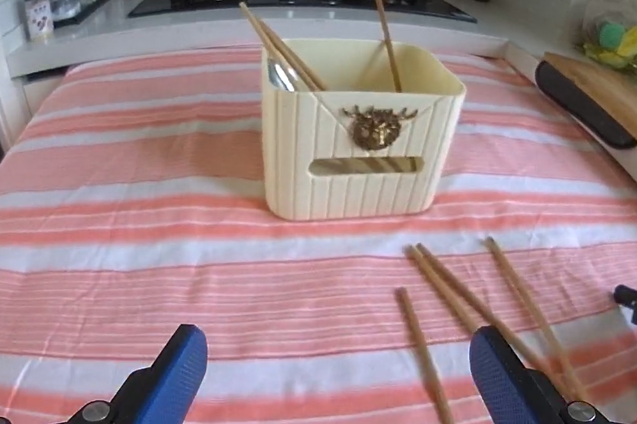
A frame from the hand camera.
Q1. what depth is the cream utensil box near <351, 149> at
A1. About 301 millimetres.

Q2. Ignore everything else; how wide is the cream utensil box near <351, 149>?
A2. About 152 millimetres.

